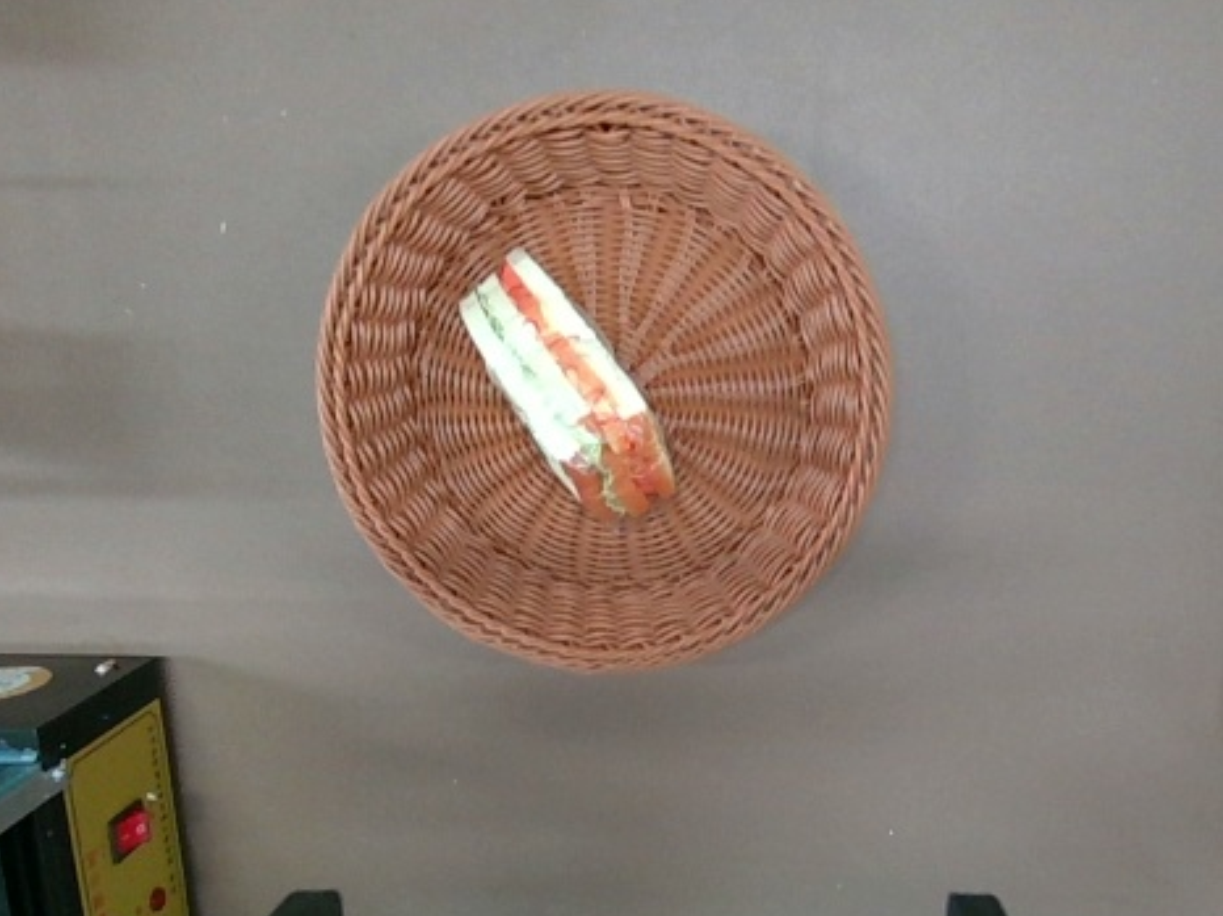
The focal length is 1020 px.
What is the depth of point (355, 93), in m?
0.534
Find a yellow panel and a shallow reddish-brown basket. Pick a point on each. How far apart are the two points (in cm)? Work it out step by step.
Yellow panel: pixel (106, 833), depth ~ 54.3 cm
Shallow reddish-brown basket: pixel (775, 520), depth ~ 56.7 cm
Difference in the image plane ~ 39.8 cm
Depth difference = 56.7 - 54.3 = 2.4 cm
Total distance = sqrt(difference in the image plane**2 + depth difference**2) = sqrt(39.8**2 + 2.4**2) = 39.9 cm
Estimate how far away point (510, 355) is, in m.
0.491
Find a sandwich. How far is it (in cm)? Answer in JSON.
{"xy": [565, 384], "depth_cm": 46.5}
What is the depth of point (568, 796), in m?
0.635
